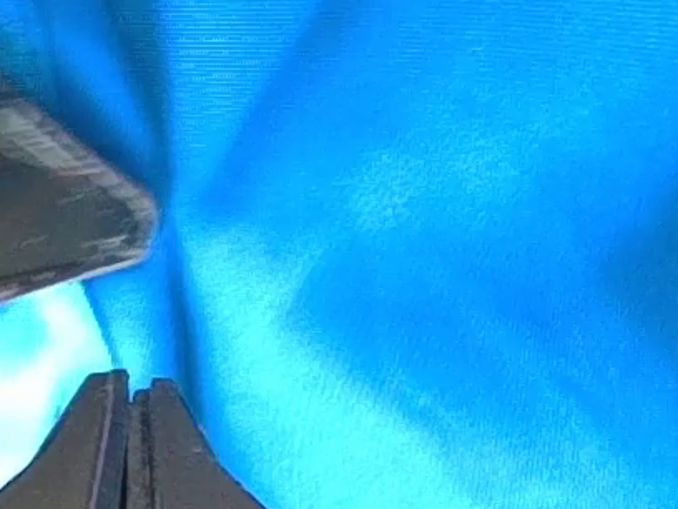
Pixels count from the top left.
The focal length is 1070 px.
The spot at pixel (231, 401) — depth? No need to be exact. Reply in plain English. The spot at pixel (231, 401) appears at a camera distance of 19 cm.
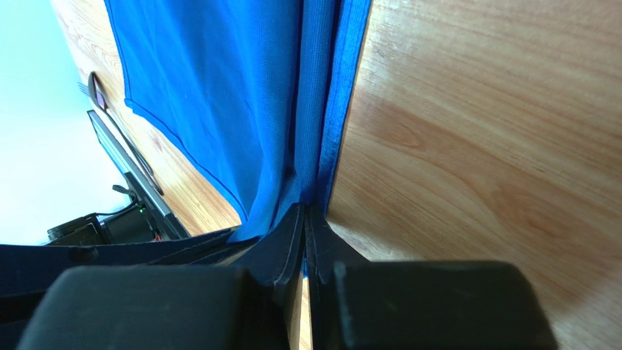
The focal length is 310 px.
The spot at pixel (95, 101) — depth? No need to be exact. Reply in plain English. The spot at pixel (95, 101) appears at a camera distance of 47 cm.
